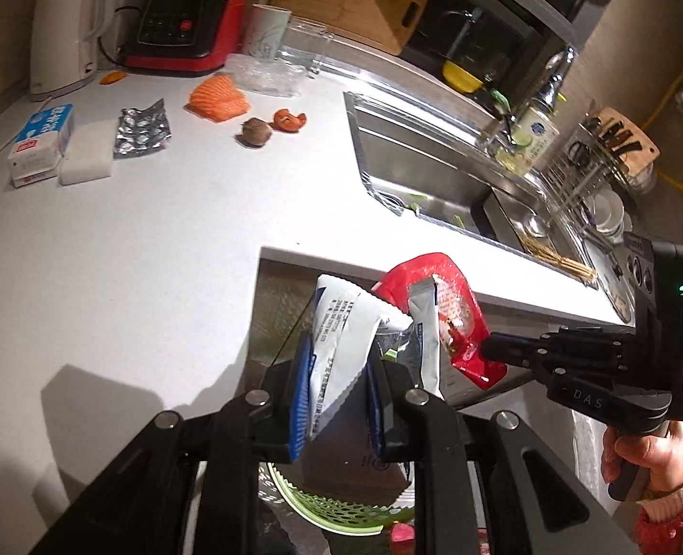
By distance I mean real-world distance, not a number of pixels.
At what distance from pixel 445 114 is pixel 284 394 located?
2.751ft

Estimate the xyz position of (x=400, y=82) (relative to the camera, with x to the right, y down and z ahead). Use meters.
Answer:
(0.154, -0.498, 0.627)

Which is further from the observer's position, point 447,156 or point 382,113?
point 447,156

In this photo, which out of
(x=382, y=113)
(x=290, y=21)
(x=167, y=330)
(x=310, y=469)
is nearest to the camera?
(x=310, y=469)

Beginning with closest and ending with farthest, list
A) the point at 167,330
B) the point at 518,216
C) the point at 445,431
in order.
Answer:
the point at 445,431, the point at 167,330, the point at 518,216

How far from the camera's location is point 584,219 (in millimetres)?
669

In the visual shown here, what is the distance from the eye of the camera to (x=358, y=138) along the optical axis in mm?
420

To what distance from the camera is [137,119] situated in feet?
0.870

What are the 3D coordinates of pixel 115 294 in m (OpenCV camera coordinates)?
(-0.160, 0.013, 0.164)

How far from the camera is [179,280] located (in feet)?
0.630

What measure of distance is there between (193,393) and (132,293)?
0.277 feet

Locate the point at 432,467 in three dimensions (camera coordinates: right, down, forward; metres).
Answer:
(0.019, 0.040, 0.051)

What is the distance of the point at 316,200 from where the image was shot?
29.7 centimetres

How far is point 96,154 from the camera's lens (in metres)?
0.198

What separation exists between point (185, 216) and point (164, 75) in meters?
0.371

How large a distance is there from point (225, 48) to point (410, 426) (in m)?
0.616

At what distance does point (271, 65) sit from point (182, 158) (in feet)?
0.875

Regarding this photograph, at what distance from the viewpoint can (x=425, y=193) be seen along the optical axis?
781 millimetres

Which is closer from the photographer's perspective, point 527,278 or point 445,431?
point 445,431

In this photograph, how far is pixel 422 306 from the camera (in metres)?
0.158

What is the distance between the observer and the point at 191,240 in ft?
0.703

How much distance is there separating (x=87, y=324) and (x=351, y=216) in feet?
0.857

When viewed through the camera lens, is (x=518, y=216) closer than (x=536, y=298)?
No
